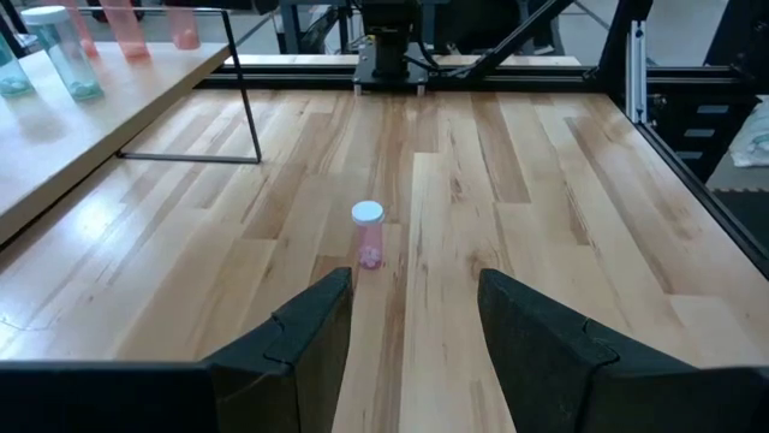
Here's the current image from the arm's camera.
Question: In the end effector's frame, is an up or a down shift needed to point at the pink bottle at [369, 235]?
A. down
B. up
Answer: A

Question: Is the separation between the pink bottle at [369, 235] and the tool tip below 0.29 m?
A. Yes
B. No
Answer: A

